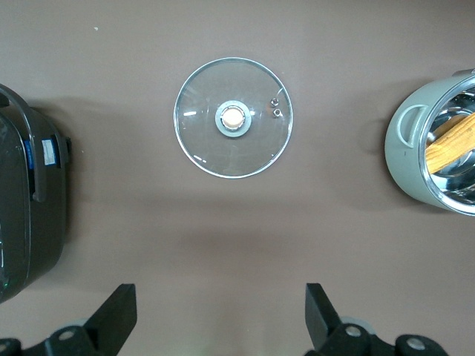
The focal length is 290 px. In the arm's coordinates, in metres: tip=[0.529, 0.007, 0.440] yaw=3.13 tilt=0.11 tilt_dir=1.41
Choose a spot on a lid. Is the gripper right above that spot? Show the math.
Lid: pixel (233, 107)
Where the gripper would land: (238, 169)
Error right in the picture: about -0.006 m
Error up in the picture: about 0.126 m
Picture right, in the arm's axes = (cos(yaw), sin(yaw)) = (cos(3.13), sin(3.13)) = (-1.000, 0.012)
Picture up, in the arm's axes = (-sin(yaw), cos(yaw)) = (-0.012, -1.000)
Move = error right * picture right + error up * picture up = -0.006 * (-1.000, 0.012) + 0.126 * (-0.012, -1.000) = (0.004, -0.126) m
Goal = tip + move = (0.529, 0.007) + (0.004, -0.126) = (0.533, -0.119) m
Length of the move = sqrt(0.004^2 + (-0.126)^2) = 0.126 m
Lined up (within 0.02 m)? 0.126 >= 0.02, so no
